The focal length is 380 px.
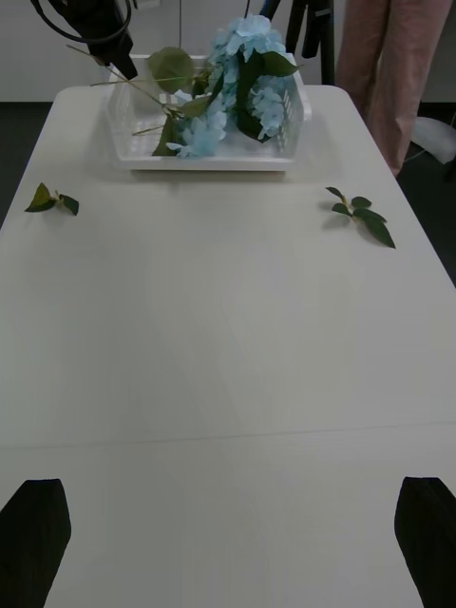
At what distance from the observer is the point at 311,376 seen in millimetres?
479

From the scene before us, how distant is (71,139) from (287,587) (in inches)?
33.77

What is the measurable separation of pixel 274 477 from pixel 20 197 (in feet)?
2.09

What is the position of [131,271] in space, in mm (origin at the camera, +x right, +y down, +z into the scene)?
(-141, -53, 576)

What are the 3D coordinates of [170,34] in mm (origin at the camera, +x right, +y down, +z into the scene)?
(-284, -1465, 1997)

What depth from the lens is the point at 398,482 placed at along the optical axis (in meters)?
0.41

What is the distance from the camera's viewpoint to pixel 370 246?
62.4cm

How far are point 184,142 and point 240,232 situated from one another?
0.727 ft

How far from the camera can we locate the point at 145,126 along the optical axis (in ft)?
2.64

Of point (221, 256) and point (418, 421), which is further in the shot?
point (221, 256)

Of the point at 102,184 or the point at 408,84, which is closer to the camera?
the point at 102,184

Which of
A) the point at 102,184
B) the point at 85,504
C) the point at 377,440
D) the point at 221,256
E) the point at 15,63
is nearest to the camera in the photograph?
the point at 85,504

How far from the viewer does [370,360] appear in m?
0.49

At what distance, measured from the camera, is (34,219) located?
642 millimetres

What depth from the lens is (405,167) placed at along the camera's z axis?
204.4cm

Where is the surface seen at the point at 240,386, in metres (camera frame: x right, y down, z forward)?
(0.022, 0.101, 0.468)

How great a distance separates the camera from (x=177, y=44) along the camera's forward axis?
2.03 meters

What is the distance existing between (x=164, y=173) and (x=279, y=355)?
44.0cm

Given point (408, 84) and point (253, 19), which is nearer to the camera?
point (253, 19)

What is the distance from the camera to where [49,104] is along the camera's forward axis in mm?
2390

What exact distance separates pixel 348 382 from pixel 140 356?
0.27 meters

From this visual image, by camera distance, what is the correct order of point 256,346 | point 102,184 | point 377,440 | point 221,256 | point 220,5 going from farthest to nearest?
point 220,5 → point 102,184 → point 221,256 → point 256,346 → point 377,440
